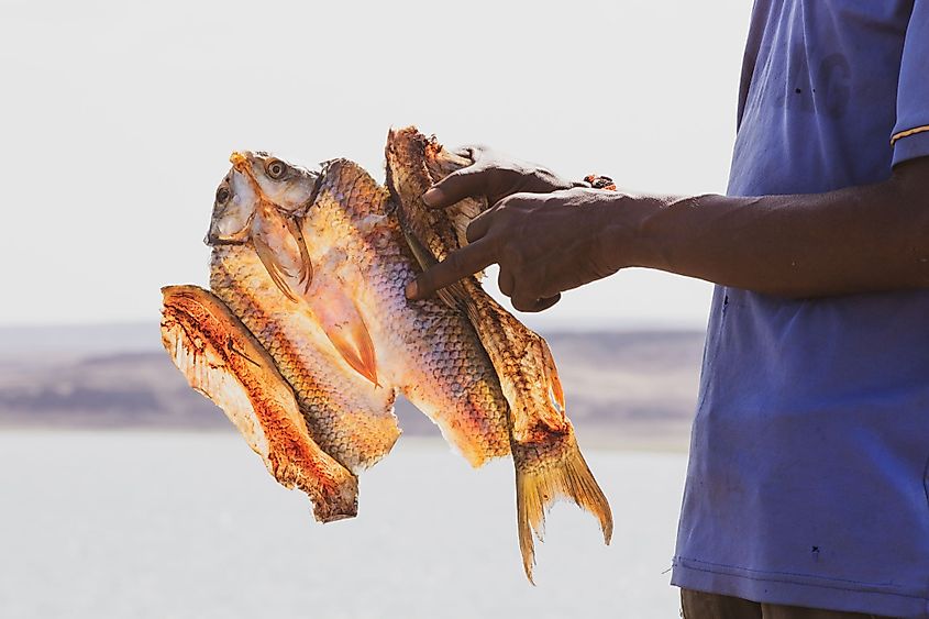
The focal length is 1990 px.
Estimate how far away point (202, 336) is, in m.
1.59
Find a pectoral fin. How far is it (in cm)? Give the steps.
Pixel: (345, 329)
Opposite edges: (320, 286), (378, 385)
Size in the image = √((378 - 320)² + (385 - 286)²) = 115 px
Real size ≈ 9.1 cm
Depth = focal length · real size / size in the image = 1990 · 9.1 / 115 = 157.5 cm
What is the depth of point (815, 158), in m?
1.35
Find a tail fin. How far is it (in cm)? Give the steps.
Pixel: (552, 486)
Opposite edges: (531, 582), (568, 426)
Size in the image = √((568 - 531)² + (582 - 426)²) = 160 px
Real size ≈ 12.4 cm
Depth = focal length · real size / size in the image = 1990 · 12.4 / 160 = 154.2 cm
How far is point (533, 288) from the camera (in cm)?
143.8
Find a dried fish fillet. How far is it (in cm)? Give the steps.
Pixel: (501, 342)
Opposite edges: (402, 131), (604, 540)
Size in the image = √((604 - 402)² + (540 - 131)²) = 456 px
Real size ≈ 35.7 cm
Depth = focal length · real size / size in the image = 1990 · 35.7 / 456 = 155.8 cm
